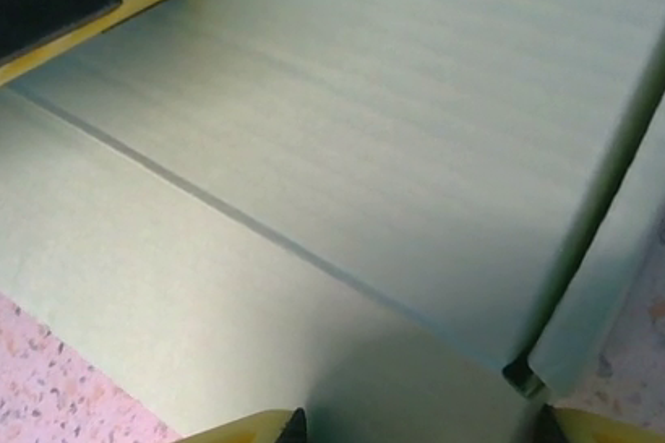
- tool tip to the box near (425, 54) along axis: 1 in
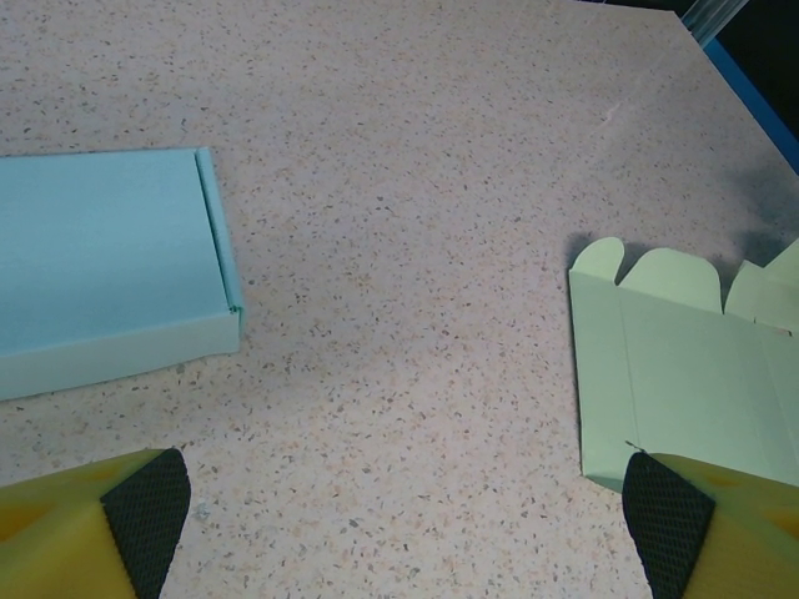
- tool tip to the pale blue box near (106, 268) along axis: 5 in
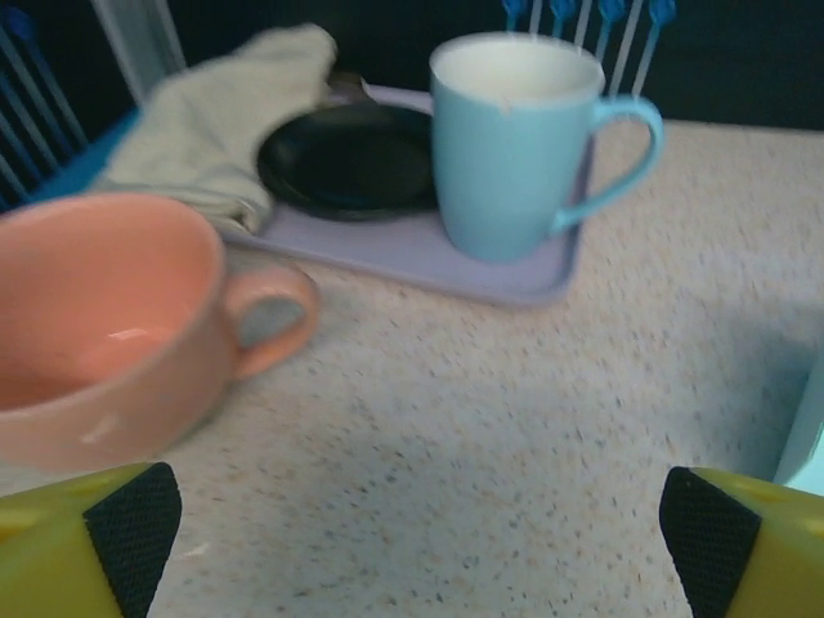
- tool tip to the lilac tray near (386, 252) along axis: 9 in
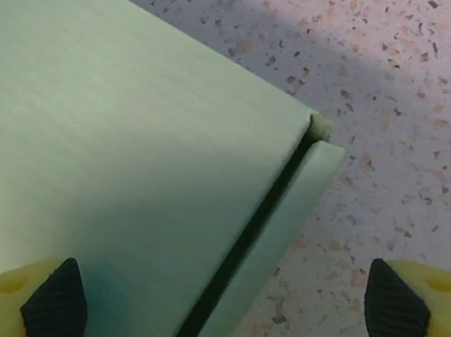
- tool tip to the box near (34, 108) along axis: 1 in
